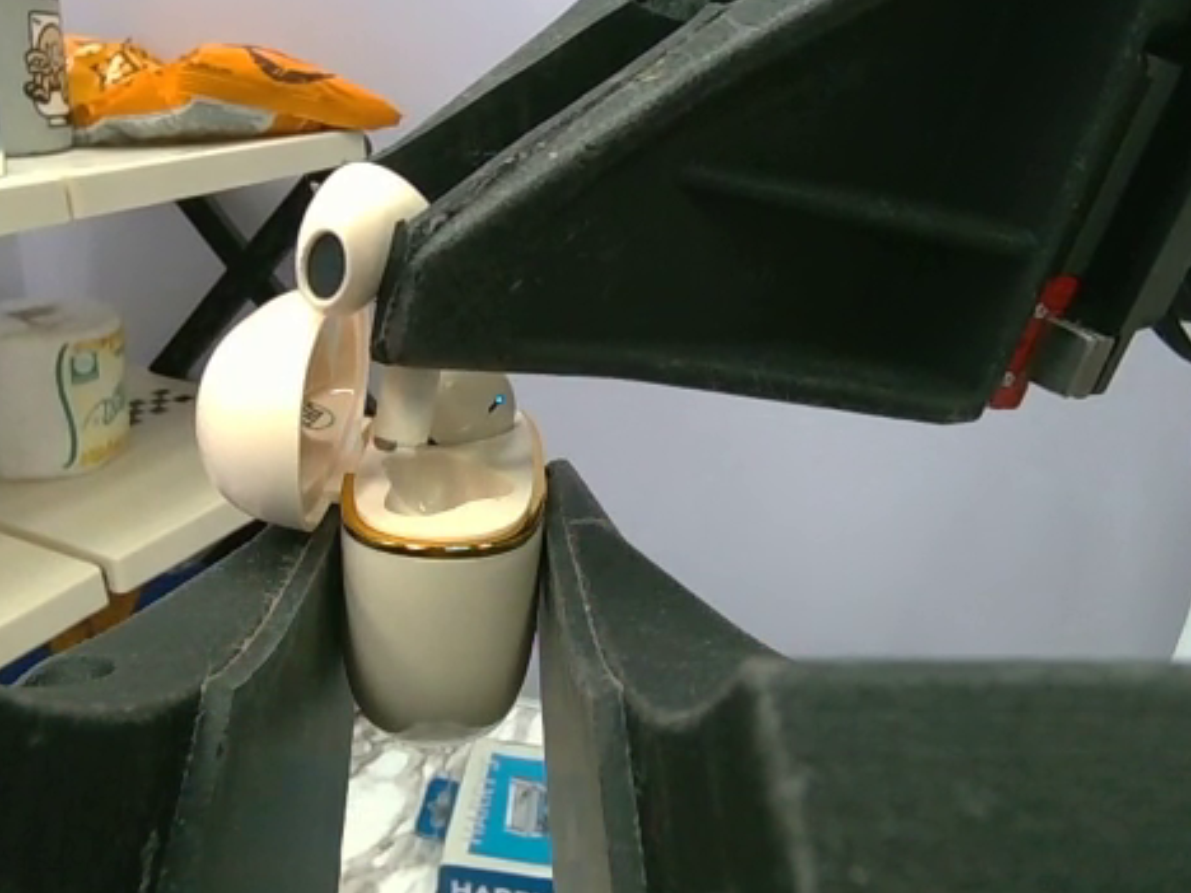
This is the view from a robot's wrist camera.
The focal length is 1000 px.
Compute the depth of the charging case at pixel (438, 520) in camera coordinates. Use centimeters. I'd say 10.4 centimeters.
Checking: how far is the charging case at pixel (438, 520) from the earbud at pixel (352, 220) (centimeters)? Just about 3.2 centimeters.
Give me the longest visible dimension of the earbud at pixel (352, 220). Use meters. It's about 0.016 meters long.
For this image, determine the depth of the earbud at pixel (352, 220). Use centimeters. Estimated at 10.0 centimeters.
